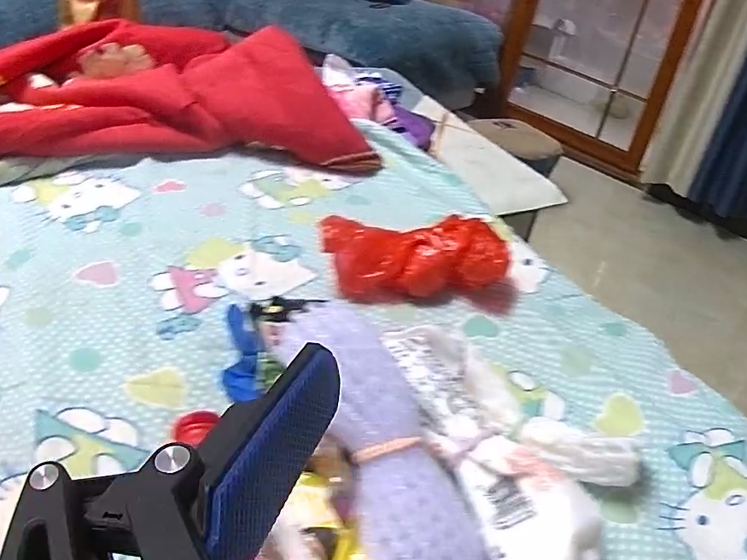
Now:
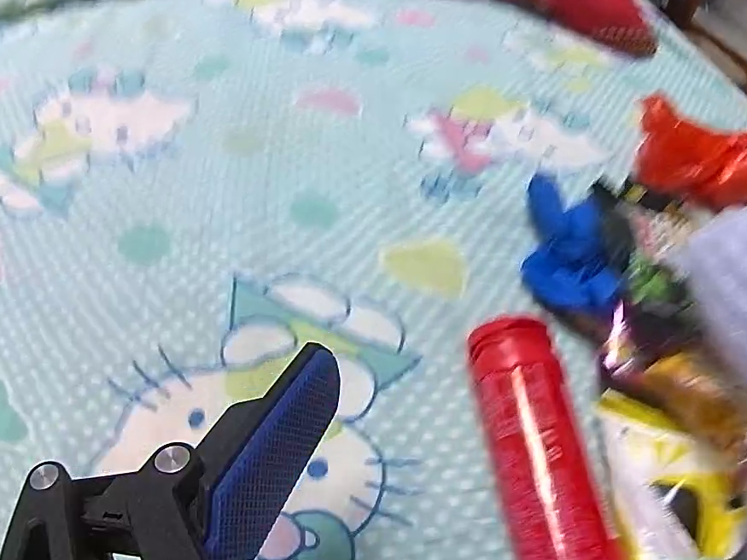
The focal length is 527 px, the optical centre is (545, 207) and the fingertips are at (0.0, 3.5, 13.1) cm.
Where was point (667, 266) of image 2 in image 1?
[280, 361]
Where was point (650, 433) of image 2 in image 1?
[301, 489]
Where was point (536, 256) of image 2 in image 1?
[231, 370]
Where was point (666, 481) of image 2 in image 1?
[318, 525]
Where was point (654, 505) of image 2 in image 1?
[299, 542]
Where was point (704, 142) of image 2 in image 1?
[389, 244]
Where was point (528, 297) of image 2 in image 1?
[228, 400]
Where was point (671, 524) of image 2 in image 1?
[308, 554]
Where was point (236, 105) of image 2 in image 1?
[35, 286]
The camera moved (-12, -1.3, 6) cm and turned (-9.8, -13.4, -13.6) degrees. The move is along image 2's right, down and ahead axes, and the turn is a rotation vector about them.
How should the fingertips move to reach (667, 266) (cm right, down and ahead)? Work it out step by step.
Match in image 1: (280, 361)
Lens distortion: too large to triangulate
Depth by eye ~ 18.4 cm
Right of the camera = (x - centre x) * depth / focal length = (667 - 545) * 18.4 / 527 = 4.3 cm
Down from the camera = (y - centre y) * depth / focal length = (266 - 207) * 18.4 / 527 = 2.1 cm
Offset = (right, down, depth) - fingertips = (4.3, 2.1, 18.4) - (0.0, 3.5, 13.1) = (4.3, -1.4, 5.3) cm
Is that point where the fingertips would close? no
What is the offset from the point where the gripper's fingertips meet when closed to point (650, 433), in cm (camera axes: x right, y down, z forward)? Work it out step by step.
Match in image 1: (301, 489)
Lens distortion: too large to triangulate
Depth by eye ~ 17.3 cm
Right of the camera ~ 3.7 cm
Down from the camera ~ 8.0 cm
Offset = (right, down, depth) - fingertips = (3.7, 8.0, 17.3) - (0.0, 3.5, 13.1) = (3.7, 4.5, 4.2) cm
Is that point where the fingertips would close? no
